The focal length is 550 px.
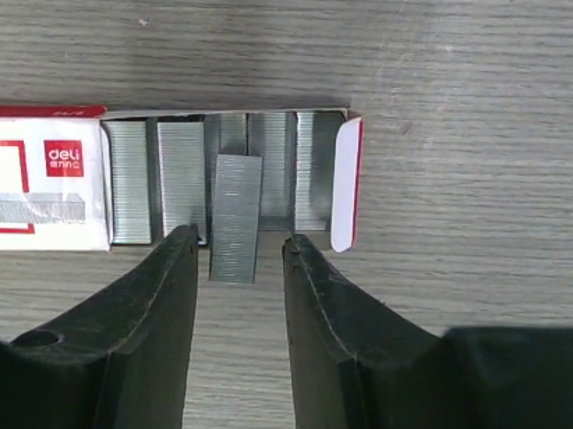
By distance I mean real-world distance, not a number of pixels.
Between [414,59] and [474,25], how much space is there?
1.7 cm

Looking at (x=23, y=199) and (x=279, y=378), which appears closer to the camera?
(x=23, y=199)

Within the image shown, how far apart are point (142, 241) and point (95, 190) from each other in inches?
0.79

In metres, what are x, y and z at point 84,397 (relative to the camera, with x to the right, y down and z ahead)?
(-0.018, 0.016, 0.049)

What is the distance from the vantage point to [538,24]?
0.14 meters

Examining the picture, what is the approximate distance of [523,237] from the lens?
0.17 metres

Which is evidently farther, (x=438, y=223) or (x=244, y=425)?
(x=244, y=425)

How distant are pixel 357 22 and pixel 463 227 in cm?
6.8

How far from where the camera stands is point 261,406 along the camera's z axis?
190 millimetres

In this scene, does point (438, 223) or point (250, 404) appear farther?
point (250, 404)

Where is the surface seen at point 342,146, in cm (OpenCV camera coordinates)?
(1.5, -1.8, 14.5)

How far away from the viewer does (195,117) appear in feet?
0.47

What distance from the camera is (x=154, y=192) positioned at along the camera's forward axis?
14.9 centimetres

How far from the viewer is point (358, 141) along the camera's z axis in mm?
147

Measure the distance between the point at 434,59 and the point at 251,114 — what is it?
5.1cm

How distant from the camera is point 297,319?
10.8 cm

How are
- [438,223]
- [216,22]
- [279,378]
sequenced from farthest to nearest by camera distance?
[279,378], [438,223], [216,22]

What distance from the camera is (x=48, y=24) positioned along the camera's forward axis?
136 millimetres

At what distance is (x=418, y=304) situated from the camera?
0.578ft

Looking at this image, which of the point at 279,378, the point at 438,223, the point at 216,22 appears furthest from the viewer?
the point at 279,378

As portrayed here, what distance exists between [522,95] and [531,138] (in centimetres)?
1.3

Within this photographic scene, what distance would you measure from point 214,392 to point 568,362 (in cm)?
16.6

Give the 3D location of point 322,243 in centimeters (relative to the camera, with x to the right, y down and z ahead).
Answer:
(1.0, 0.8, 16.4)
